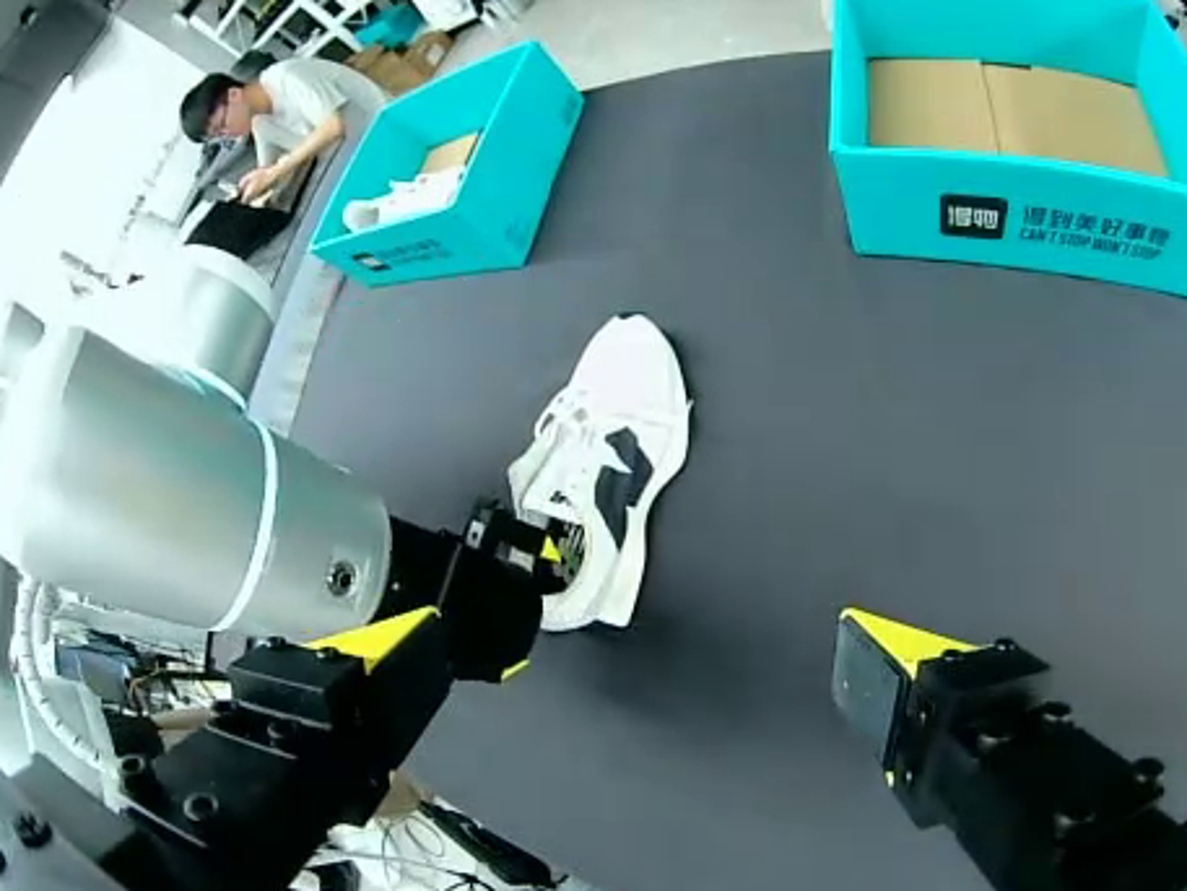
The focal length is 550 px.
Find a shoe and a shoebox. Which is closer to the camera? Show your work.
Shoe: pixel (611, 437), depth ~ 44.5 cm
Shoebox: pixel (502, 118), depth ~ 57.7 cm
Comparison: 44.5 < 57.7
Answer: shoe
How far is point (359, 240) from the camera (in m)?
0.66
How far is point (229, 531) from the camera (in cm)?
16.2
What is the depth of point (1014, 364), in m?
0.38
